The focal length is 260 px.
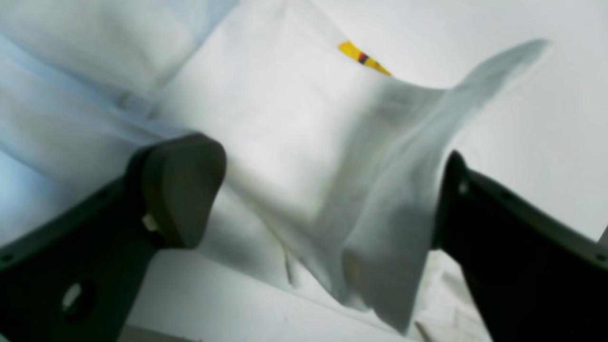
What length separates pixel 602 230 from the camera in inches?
10.21

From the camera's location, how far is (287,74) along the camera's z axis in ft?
0.43

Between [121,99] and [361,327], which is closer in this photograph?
[121,99]

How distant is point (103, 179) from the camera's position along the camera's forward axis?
4.65 inches

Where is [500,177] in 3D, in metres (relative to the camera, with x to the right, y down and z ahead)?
(0.162, 0.005, 0.215)

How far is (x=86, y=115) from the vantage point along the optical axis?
0.12 m

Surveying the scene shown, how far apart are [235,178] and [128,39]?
79mm

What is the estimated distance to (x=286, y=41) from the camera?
0.13 meters

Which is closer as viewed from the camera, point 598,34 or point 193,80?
point 193,80

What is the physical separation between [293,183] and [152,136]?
0.233 feet

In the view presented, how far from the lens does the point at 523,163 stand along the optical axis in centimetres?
21.5

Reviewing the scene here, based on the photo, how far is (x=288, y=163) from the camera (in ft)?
0.45

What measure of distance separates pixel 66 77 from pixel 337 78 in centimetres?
12.5

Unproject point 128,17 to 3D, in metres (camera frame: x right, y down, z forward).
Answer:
(-0.078, -0.068, 0.114)

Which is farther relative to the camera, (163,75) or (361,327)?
(361,327)

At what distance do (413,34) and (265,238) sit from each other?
158mm

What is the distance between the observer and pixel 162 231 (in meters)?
0.07

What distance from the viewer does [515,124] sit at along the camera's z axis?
202mm

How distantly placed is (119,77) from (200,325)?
0.17m

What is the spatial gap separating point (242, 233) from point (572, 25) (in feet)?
0.90

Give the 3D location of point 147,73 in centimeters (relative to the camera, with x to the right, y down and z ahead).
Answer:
(-7.3, -4.5, 12.1)
